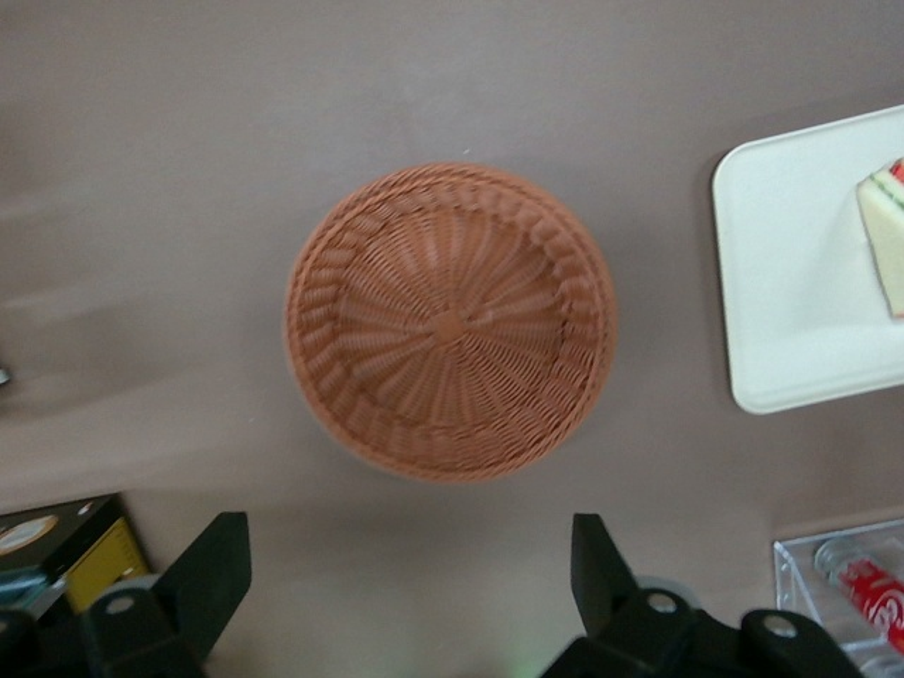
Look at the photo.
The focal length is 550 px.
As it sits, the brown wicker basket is 5.8 cm tall.
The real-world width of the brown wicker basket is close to 28.6 cm.
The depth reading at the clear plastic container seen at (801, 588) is 60.7 cm.
